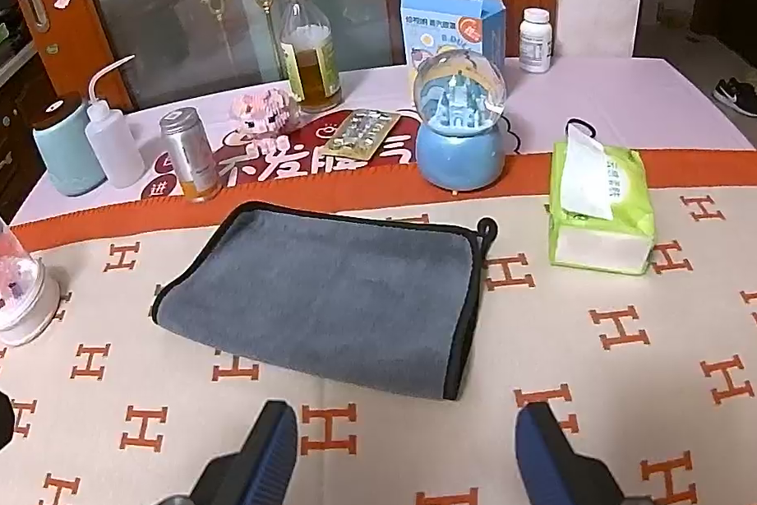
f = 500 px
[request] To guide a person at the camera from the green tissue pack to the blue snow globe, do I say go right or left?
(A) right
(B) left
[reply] (B)
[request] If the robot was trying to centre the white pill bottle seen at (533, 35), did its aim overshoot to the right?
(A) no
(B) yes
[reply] (A)
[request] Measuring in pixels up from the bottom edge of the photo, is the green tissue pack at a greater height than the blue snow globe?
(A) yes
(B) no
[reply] (B)
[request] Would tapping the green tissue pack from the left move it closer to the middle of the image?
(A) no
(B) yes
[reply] (A)
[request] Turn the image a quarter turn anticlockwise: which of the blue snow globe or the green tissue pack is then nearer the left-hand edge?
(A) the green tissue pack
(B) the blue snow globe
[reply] (B)
